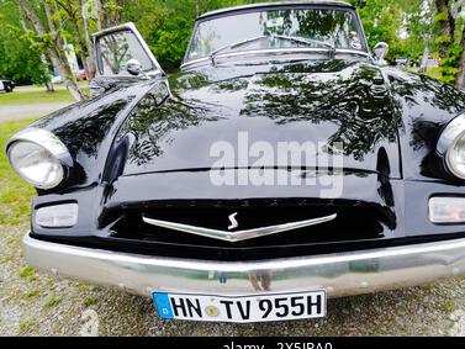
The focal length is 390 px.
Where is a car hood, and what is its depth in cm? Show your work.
Location: (264, 119)
Opposite edges: (121, 128), (392, 111)
Size in the image = √((392 - 121)² + (128 - 111)²) = 272 px
True size ≈ 106.2 cm
Depth = focal length × true size / size in the image = 390 × 106.2 / 272 = 152.3 cm
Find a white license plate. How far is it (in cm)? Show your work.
Location: (241, 306)
Opposite edges: (156, 306), (325, 306)
Size in the image = 325 - 156 = 169 px
True size ≈ 57.4 cm
Depth = focal length × true size / size in the image = 390 × 57.4 / 169 = 132.5 cm
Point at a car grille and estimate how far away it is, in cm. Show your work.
Location: (247, 220)
Opposite edges: (109, 229), (392, 225)
Size in the image = √((392 - 109)² + (229 - 225)²) = 283 px
True size ≈ 96.5 cm
Depth = focal length × true size / size in the image = 390 × 96.5 / 283 = 133.0 cm
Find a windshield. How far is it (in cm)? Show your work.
Location: (274, 27)
Opposite edges: (193, 36), (357, 26)
Size in the image = √((357 - 193)² + (36 - 26)²) = 164 px
True size ≈ 102.7 cm
Depth = focal length × true size / size in the image = 390 × 102.7 / 164 = 244.2 cm
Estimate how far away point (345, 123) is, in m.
1.470
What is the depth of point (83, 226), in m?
1.373
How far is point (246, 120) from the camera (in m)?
1.514
